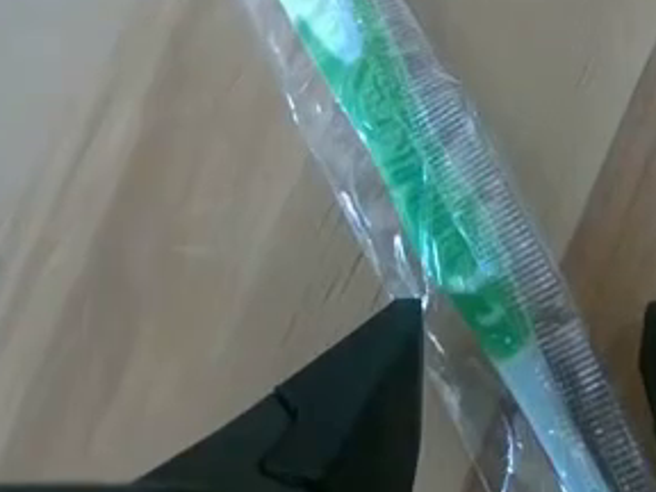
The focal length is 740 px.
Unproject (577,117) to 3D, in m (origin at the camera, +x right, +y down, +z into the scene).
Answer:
(0.034, -0.017, 0.095)

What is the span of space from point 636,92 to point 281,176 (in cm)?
5.1

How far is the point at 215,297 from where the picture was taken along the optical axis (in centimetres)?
11.0

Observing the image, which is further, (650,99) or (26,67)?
(26,67)

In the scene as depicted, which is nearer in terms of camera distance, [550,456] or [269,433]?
[269,433]

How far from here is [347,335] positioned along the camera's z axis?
0.307 ft

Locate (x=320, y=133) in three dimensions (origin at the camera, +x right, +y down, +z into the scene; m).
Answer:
(-0.001, -0.016, 0.106)

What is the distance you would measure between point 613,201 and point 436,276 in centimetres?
2.6

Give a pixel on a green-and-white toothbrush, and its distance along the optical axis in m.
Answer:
(383, 99), 0.100 m

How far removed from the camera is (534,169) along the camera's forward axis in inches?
3.81

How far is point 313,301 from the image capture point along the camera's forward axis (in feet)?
0.345

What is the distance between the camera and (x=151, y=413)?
11.1 cm

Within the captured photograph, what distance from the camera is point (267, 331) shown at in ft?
0.351

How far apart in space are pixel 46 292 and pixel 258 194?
0.035m

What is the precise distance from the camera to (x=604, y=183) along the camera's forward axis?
94mm

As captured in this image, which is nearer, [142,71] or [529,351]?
[529,351]

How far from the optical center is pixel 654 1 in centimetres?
9.3
